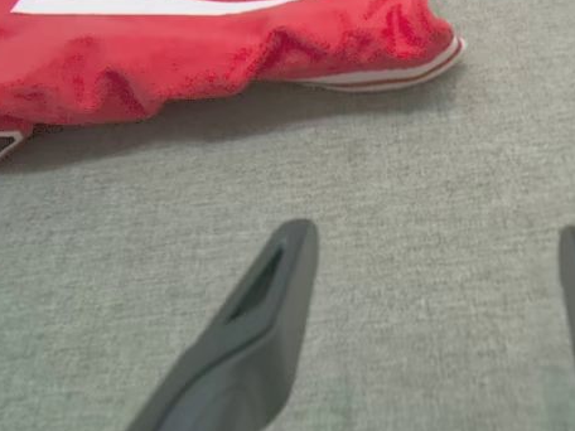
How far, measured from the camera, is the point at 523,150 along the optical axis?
157mm

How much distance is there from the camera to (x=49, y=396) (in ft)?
0.51

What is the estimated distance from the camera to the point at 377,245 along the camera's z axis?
5.98 inches

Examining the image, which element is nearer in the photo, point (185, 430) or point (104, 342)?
point (185, 430)

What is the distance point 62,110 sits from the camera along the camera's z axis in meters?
0.19

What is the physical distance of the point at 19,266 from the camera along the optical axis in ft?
0.61

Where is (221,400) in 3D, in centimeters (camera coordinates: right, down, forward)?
(-0.7, 2.2, 7.7)

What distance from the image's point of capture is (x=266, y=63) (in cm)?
18.3

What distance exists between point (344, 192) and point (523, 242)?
0.164 feet

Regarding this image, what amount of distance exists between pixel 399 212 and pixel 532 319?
45 mm

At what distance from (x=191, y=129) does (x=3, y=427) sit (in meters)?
0.09

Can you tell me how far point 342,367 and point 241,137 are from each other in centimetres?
8.5

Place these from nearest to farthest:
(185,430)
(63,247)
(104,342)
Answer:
1. (185,430)
2. (104,342)
3. (63,247)

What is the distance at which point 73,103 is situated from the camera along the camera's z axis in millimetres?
189

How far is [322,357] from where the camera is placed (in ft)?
0.45

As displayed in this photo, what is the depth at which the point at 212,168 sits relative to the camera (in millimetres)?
189

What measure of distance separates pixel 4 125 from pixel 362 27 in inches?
4.29

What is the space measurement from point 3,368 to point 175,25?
0.336ft

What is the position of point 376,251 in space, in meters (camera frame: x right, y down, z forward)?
(0.021, 0.009, 0.150)

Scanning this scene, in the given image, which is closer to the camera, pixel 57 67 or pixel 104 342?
pixel 104 342

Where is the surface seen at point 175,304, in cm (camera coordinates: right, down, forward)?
(-2.6, 2.1, 16.0)

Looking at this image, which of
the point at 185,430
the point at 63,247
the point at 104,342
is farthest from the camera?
the point at 63,247
